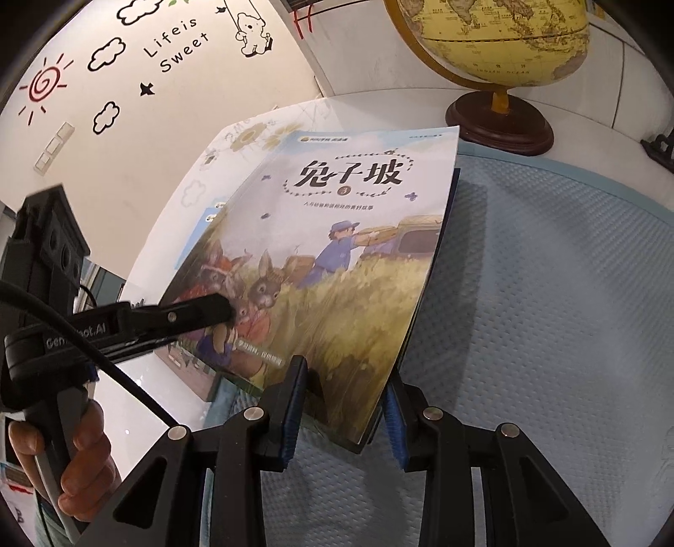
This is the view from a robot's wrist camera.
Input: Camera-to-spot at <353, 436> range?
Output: 10.1 cm
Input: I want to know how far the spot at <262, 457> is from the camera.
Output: 6.2 cm
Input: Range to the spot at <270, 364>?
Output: 13.2 cm
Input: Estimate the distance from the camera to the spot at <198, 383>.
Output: 22.4 cm
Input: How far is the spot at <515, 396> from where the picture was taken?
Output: 12.8 cm
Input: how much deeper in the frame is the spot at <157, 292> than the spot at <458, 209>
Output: 13.8 cm
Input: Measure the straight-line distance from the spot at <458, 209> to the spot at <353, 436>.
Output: 18.2 cm
